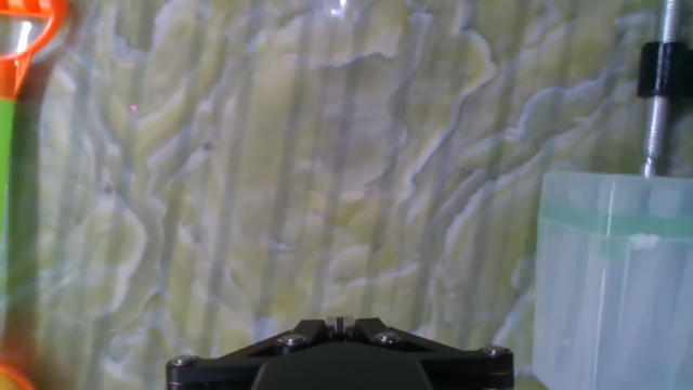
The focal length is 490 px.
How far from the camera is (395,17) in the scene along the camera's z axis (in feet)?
1.234

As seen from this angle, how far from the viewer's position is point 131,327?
15.02 inches

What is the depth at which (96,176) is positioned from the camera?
374mm

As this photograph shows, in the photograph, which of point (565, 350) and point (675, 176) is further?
point (675, 176)

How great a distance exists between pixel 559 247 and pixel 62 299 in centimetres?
37.6

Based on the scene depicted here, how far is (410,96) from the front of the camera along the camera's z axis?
14.97 inches

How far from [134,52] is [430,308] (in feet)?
0.987

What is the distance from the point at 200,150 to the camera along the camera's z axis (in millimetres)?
376

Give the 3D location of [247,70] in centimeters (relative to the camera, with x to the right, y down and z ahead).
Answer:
(-7.8, -9.1, 37.4)

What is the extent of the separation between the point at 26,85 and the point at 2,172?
6.8 cm

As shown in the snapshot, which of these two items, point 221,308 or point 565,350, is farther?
point 221,308

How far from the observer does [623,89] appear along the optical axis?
0.387m

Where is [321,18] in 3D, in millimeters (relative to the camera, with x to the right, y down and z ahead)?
(-22, -131, 374)

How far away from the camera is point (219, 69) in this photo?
0.373 m

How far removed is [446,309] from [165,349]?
22.3cm

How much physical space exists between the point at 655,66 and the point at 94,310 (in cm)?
45.4

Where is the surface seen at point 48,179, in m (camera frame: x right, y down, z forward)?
(-0.229, -0.009, 0.373)

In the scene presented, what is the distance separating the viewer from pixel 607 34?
38.4 centimetres

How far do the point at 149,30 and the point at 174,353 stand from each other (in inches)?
9.76

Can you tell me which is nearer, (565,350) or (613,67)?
(565,350)

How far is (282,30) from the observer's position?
0.373 m
